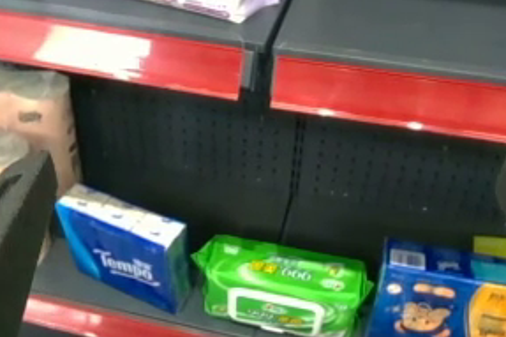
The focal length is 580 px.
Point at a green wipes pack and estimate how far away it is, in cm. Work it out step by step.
Location: (282, 288)
Edge pixels: (205, 274), (359, 304)
Span in pixels = sqrt((359 - 205)^2 + (304 - 274)^2) = 157 px
True span ≈ 17.2 cm
Distance = focal length * true span / span in pixels = 580 * 17.2 / 157 = 63.5 cm
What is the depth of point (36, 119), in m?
0.673
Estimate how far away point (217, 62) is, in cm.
44.0
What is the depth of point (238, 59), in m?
0.438
